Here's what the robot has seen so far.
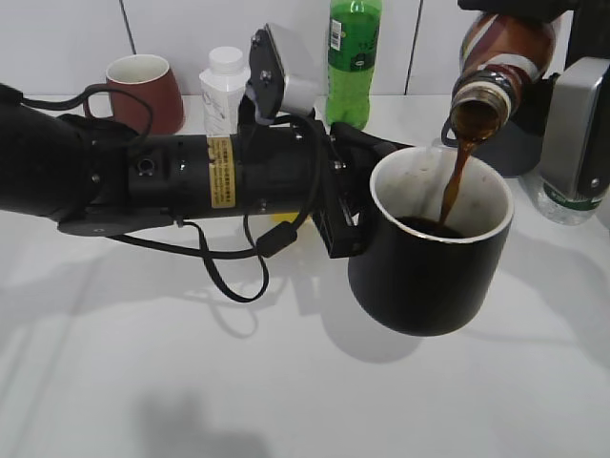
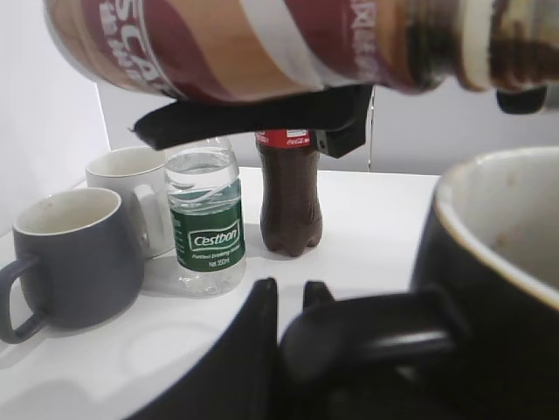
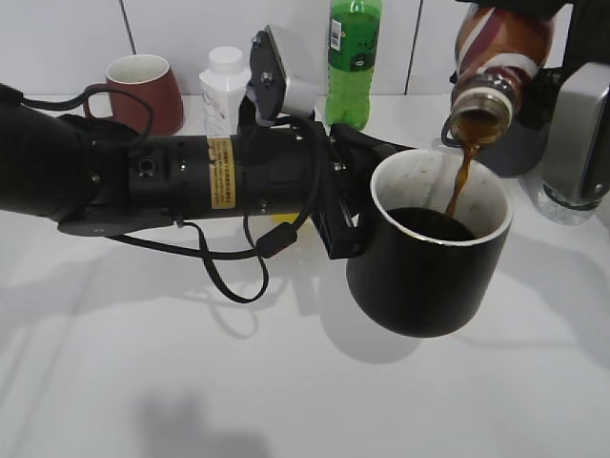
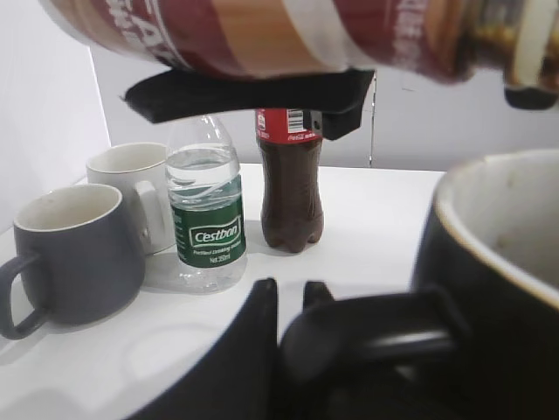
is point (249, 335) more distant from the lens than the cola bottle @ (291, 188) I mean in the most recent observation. no
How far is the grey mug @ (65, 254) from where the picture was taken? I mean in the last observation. 0.306 meters
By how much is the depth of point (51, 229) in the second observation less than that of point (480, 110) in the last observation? 0.222 meters
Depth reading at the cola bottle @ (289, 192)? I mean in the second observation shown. 0.394 meters
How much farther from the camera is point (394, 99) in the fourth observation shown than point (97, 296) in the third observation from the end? 0.260 meters
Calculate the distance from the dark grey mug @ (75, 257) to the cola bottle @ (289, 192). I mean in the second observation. 0.183 meters
